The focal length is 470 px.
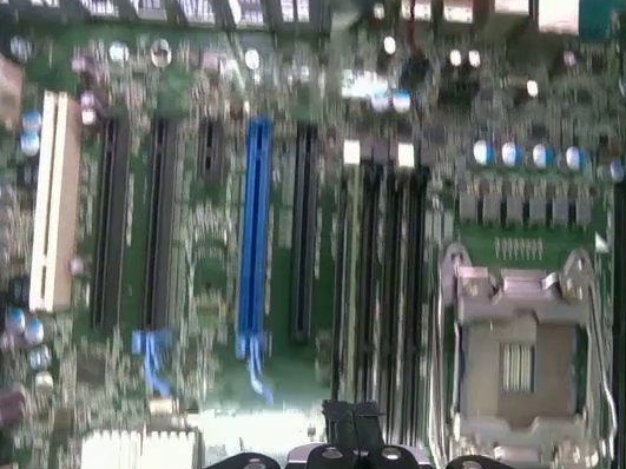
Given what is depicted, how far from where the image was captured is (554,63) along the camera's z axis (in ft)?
0.670

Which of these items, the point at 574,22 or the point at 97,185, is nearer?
the point at 574,22

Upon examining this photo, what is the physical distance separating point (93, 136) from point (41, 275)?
6.2 centimetres

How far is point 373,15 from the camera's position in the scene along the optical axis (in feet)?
0.657

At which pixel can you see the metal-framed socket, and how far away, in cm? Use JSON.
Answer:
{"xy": [519, 358], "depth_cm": 19.6}

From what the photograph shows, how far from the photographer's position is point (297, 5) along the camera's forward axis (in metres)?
0.185

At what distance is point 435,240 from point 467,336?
0.043 m

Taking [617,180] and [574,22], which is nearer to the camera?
[574,22]

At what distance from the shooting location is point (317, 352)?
0.197 meters

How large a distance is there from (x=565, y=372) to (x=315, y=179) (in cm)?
13.8

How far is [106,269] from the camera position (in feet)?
0.633

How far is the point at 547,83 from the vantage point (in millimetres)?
208

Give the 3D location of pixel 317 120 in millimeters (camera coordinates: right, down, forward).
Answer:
(2, -50, 204)

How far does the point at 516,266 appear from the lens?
201 mm

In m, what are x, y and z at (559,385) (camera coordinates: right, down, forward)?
(0.107, 0.066, 0.195)

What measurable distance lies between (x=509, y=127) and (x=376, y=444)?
0.157 metres

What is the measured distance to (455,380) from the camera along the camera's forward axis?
0.639 ft
